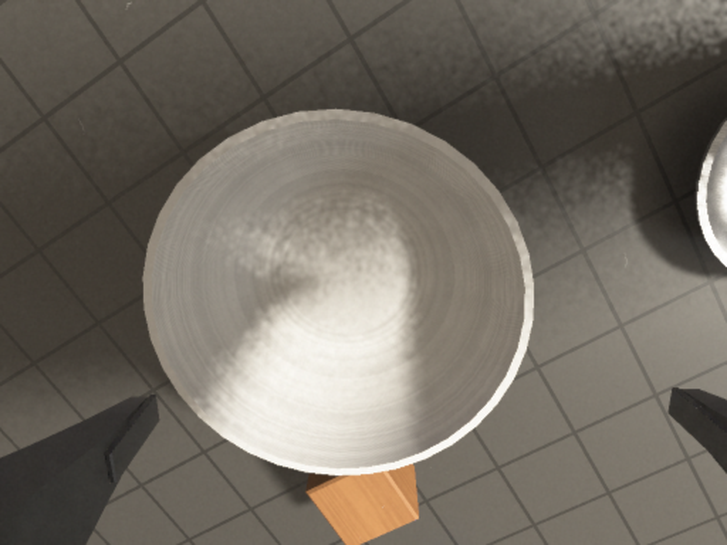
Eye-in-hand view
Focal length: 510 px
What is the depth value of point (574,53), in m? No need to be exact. 0.19 meters
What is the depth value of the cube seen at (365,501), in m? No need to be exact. 0.22 meters
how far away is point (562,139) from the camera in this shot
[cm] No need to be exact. 20 centimeters
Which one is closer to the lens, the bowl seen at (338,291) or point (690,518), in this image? The bowl seen at (338,291)
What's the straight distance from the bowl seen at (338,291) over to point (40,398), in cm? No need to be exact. 16 centimeters
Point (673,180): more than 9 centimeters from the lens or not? Yes
